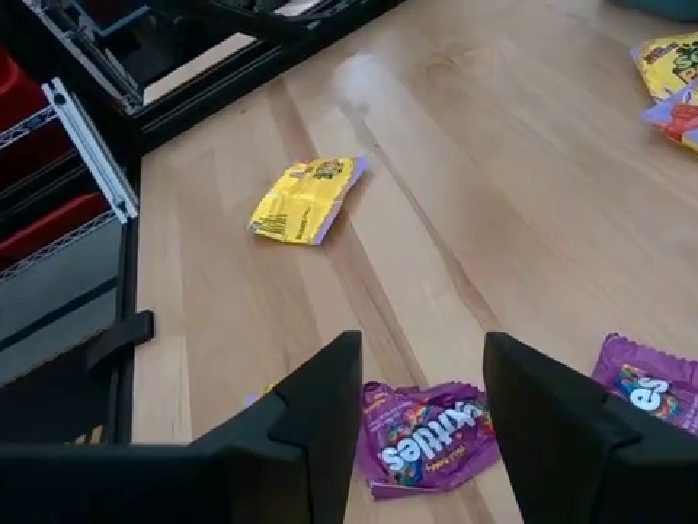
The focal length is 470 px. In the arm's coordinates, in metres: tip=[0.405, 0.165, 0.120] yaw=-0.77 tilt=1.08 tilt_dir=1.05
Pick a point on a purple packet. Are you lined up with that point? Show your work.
Purple packet: at (426, 444)
Spot straight below the gripper: (532, 476)
Gap right in the picture ~ -0.041 m
Gap up in the picture ~ 0.015 m
Picture right, in the arm's axes = (cos(yaw), sin(yaw)) = (cos(-0.77), sin(-0.77)) = (0.718, -0.696)
Picture up, in the arm's axes = (-sin(yaw), cos(yaw)) = (0.696, 0.718)
Move = gap right * picture right + gap up * picture up = -0.041 * (0.718, -0.696) + 0.015 * (0.696, 0.718) = (-0.019, 0.039) m
Target = tip + move = (0.405, 0.165) + (-0.019, 0.039) = (0.386, 0.204) m
Distance to move = sqrt((-0.019)**2 + 0.039**2) = 0.043 m
Lined up (within 0.02 m)? 0.043 >= 0.02, so no
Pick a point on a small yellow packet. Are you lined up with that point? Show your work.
Small yellow packet: at (300, 205)
Spot straight below the gripper: (532, 476)
Gap right in the picture ~ -0.126 m
Gap up in the picture ~ 0.197 m
Picture right, in the arm's axes = (cos(yaw), sin(yaw)) = (cos(-0.77), sin(-0.77)) = (0.718, -0.696)
Picture up, in the arm's axes = (-sin(yaw), cos(yaw)) = (0.696, 0.718)
Move = gap right * picture right + gap up * picture up = -0.126 * (0.718, -0.696) + 0.197 * (0.696, 0.718) = (0.047, 0.229) m
Target = tip + move = (0.405, 0.165) + (0.047, 0.229) = (0.452, 0.394) m
Distance to move = sqrt(0.047**2 + 0.229**2) = 0.234 m
Lined up (within 0.02 m)? 0.234 >= 0.02, so no
